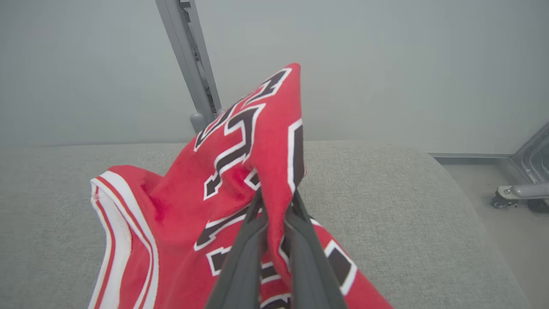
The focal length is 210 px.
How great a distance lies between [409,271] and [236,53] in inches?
19.64

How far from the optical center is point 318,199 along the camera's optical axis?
25.4 cm

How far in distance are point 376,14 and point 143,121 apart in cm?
64.4

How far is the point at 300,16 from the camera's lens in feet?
1.40

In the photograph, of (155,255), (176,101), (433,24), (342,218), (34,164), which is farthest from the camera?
(176,101)

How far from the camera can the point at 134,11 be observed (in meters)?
0.41

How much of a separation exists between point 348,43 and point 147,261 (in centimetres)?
51.3

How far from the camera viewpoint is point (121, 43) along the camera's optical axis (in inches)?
17.90

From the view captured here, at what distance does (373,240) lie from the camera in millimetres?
222

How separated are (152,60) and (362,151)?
493mm

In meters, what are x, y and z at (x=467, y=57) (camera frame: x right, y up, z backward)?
(0.435, 0.218, -0.463)

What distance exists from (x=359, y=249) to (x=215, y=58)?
1.592ft

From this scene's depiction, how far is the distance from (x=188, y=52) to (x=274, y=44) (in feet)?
0.65

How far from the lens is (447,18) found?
0.41m

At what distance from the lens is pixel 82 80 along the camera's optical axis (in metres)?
0.51

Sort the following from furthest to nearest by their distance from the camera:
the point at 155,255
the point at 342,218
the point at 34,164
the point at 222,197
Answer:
1. the point at 34,164
2. the point at 342,218
3. the point at 155,255
4. the point at 222,197

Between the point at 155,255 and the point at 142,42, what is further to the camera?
the point at 142,42

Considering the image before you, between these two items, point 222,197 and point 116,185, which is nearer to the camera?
point 222,197

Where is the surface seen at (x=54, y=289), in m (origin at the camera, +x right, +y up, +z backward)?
(-0.195, -0.120, -0.176)

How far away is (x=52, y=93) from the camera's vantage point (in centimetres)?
53.2

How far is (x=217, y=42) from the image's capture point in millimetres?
472

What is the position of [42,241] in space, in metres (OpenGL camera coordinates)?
(-0.237, -0.090, -0.205)

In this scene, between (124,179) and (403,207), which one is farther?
(403,207)
